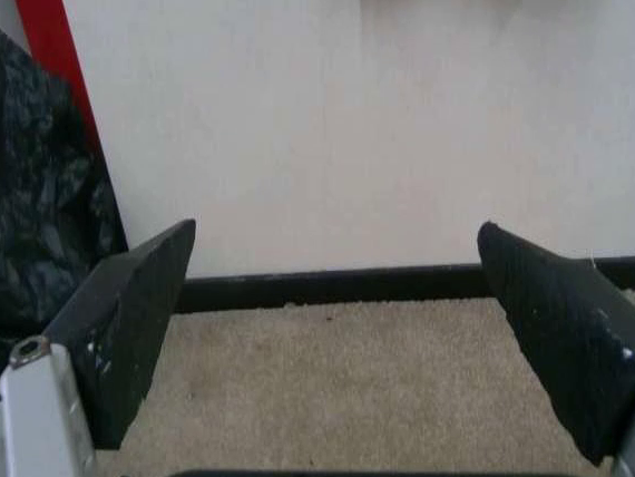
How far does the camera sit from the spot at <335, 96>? Estimated at 50.3 centimeters.
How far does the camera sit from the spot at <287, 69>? Estimated at 48.7 centimeters.
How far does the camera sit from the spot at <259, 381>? Estimated at 53.8 centimeters.
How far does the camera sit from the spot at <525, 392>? Estimated at 50.7 centimeters.
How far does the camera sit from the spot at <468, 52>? Estimated at 48.2 centimeters.
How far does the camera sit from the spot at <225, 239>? Estimated at 59.4 centimeters.
